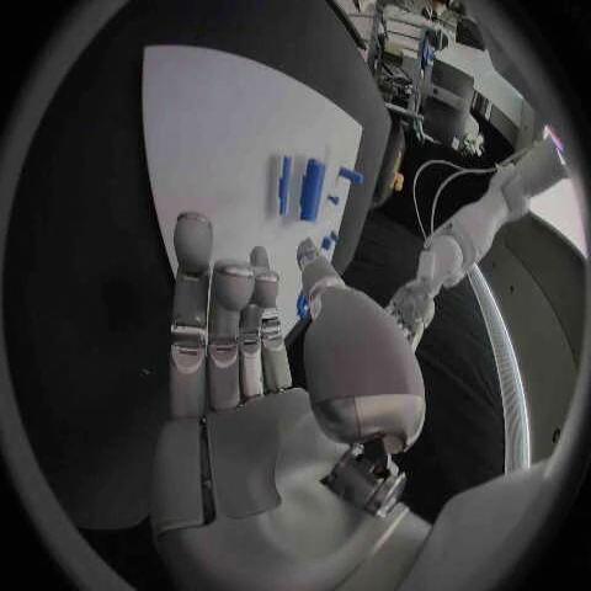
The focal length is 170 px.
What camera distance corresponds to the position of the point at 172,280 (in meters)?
0.114

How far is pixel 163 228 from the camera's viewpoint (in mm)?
88

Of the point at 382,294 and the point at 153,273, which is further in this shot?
the point at 382,294

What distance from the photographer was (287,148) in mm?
147

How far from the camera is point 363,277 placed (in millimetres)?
1336

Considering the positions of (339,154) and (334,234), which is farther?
(334,234)

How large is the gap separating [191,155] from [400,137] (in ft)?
5.764

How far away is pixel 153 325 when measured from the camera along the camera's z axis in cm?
11.1

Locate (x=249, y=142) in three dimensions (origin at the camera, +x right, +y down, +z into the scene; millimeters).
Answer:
(-34, -101, 112)

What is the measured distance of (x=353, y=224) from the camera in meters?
0.555

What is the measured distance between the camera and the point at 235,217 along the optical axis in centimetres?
13.8

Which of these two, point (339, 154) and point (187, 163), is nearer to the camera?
point (187, 163)

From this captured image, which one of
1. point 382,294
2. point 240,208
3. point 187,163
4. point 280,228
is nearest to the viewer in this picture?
point 187,163

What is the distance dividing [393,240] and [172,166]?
2593mm

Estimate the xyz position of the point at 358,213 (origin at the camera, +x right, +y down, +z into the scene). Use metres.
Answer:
(0.251, -0.242, 0.554)

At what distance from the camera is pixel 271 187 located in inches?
6.14

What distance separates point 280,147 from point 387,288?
1454 millimetres

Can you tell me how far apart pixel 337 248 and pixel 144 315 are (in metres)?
0.494

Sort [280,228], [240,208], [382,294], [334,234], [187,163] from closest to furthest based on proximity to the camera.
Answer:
1. [187,163]
2. [240,208]
3. [280,228]
4. [334,234]
5. [382,294]

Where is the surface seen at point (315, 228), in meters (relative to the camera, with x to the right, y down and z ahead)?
(0.044, -0.095, 0.282)

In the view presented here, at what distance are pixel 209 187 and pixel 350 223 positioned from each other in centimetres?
48.9

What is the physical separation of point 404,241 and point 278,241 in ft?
8.801

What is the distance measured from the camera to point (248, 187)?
0.134 meters
